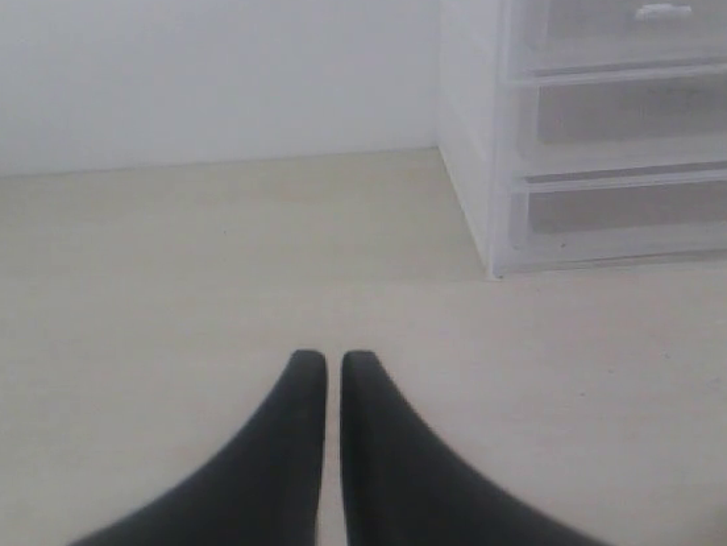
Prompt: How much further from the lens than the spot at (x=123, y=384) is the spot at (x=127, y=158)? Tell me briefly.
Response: 10.7 inches farther.

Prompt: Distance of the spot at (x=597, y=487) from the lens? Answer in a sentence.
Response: It's roughly 13.3 inches from the lens.

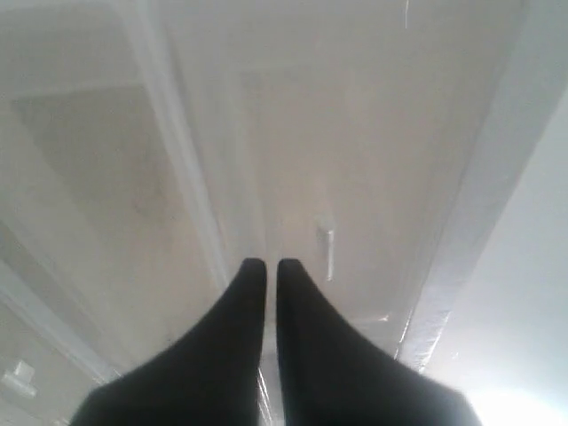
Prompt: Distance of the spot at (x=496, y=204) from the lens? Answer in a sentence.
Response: It's roughly 5.6 inches from the lens.

